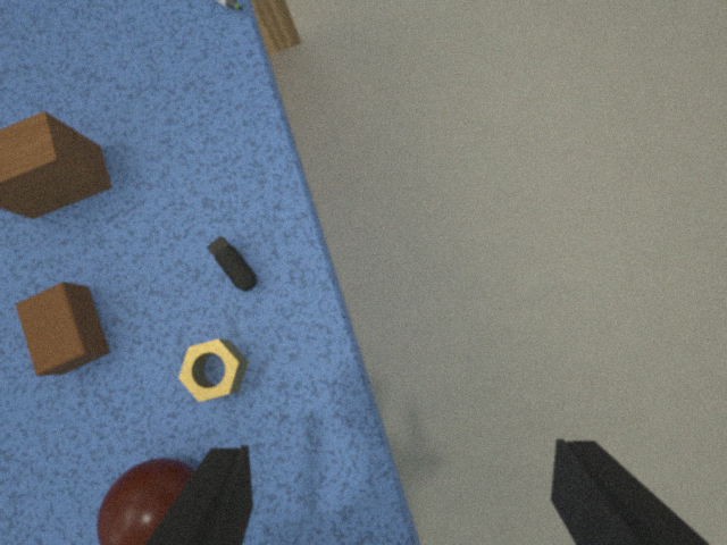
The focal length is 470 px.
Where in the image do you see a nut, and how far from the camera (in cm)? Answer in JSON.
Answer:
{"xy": [198, 375], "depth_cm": 33.8}

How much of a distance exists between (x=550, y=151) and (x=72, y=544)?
99.7 centimetres

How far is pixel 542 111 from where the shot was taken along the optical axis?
39.71 inches

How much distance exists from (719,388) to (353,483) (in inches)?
34.77

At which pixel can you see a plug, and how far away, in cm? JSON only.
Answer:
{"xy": [233, 263], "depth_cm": 34.1}

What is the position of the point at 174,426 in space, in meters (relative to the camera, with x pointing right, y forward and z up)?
(-0.139, 0.346, -0.113)

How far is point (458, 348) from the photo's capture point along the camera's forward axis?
0.954 meters

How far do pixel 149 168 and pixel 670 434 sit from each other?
3.226ft

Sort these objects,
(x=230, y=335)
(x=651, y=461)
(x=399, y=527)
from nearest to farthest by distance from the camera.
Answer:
(x=399, y=527)
(x=230, y=335)
(x=651, y=461)

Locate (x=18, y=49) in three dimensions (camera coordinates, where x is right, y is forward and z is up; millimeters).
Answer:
(-302, 413, 195)

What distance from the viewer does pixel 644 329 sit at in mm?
919

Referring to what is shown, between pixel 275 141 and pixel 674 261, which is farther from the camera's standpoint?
pixel 674 261

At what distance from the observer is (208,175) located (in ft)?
1.224

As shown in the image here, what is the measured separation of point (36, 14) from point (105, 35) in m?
0.072

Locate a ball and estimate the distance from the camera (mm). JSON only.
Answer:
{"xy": [140, 501], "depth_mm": 278}

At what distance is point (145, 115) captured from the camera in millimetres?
388

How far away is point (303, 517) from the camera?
0.325 meters

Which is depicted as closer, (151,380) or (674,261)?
(151,380)

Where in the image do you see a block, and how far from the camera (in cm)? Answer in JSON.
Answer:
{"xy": [61, 329], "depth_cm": 33.6}

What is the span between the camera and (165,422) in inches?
13.66

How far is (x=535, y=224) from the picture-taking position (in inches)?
38.34
